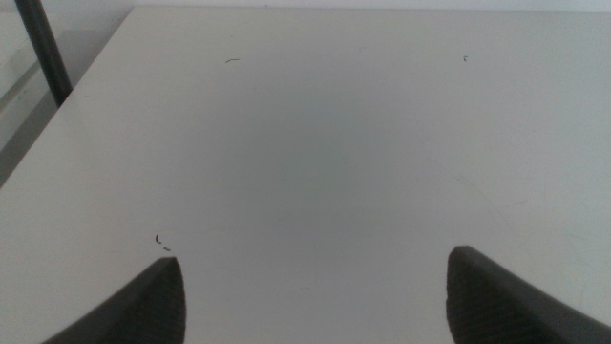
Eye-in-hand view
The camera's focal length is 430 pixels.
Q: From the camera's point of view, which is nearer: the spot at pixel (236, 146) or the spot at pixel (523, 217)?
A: spot at pixel (523, 217)
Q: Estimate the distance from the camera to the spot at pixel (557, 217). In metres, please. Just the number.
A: 0.300
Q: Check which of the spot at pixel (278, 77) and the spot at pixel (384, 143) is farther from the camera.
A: spot at pixel (278, 77)
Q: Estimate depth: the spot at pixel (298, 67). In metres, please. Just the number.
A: 0.460
